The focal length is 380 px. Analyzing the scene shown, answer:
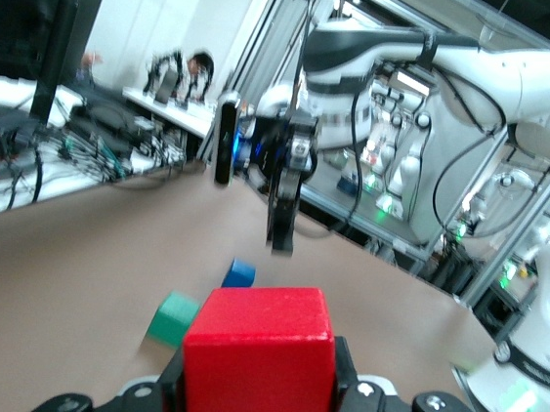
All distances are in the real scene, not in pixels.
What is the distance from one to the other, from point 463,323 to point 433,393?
52.17 inches

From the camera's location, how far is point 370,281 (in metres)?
1.18

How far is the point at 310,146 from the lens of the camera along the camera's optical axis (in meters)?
0.46

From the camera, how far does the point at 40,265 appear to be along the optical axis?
0.56 m

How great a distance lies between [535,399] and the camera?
0.71m

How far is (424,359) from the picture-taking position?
0.86m

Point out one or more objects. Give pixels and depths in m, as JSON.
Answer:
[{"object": "blue cube", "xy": [237, 274], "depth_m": 0.705}, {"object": "red block", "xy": [256, 366], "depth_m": 0.120}]

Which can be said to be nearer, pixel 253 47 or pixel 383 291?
pixel 383 291

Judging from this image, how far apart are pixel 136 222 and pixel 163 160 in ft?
1.72

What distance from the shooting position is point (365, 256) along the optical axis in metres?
1.43

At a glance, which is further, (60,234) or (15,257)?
(60,234)

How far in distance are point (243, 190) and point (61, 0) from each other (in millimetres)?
780

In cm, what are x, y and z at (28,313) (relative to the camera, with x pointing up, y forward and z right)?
(-13.2, 46.8, -30.2)

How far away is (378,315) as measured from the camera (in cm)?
96.5

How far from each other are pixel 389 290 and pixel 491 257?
55.9 centimetres

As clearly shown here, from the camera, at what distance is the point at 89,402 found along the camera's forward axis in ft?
0.37

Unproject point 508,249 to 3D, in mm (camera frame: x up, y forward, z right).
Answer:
(-166, 1404, 891)

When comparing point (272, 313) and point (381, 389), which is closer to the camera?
point (381, 389)
